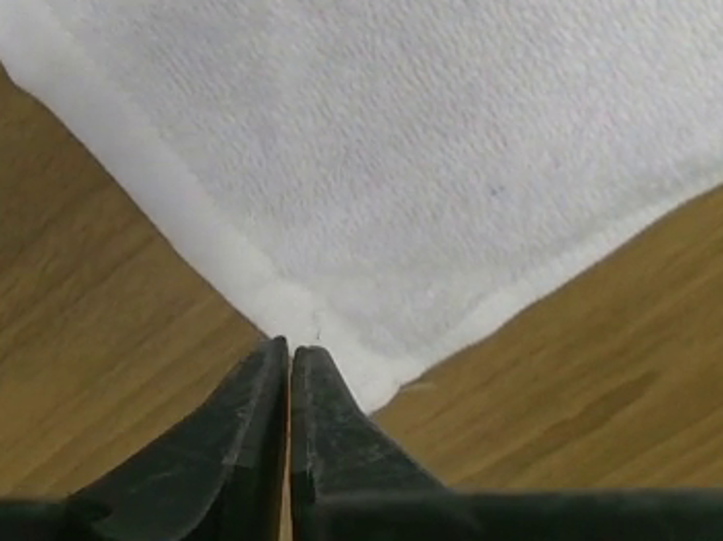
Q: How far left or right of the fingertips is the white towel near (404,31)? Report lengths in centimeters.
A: Estimate: 2.2 centimeters right.
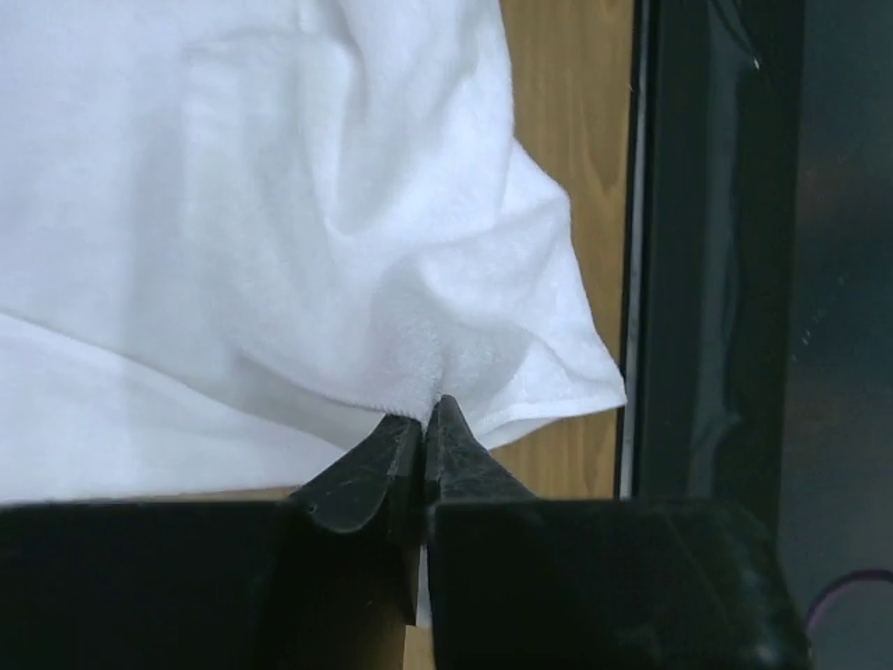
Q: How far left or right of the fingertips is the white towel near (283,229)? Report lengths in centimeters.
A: Estimate: 7.2 centimeters left.
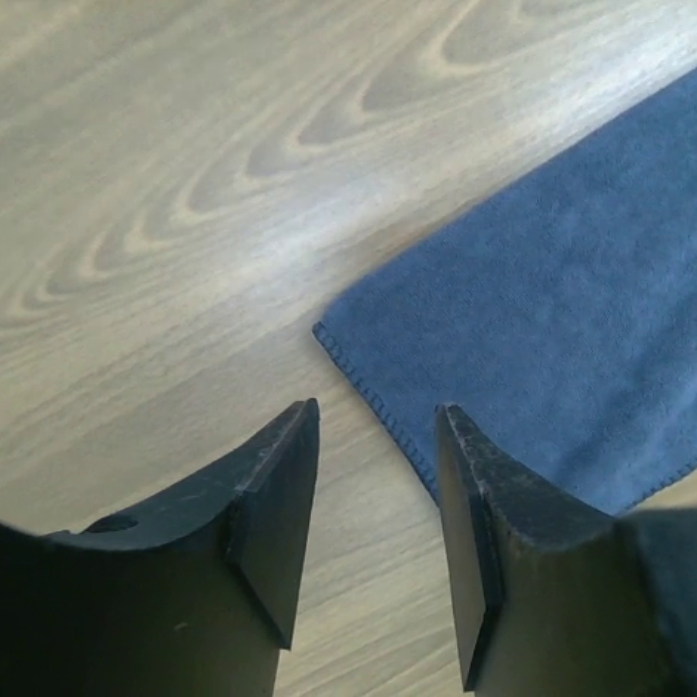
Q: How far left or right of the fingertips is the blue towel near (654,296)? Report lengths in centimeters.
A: Estimate: 10.8 centimeters right.
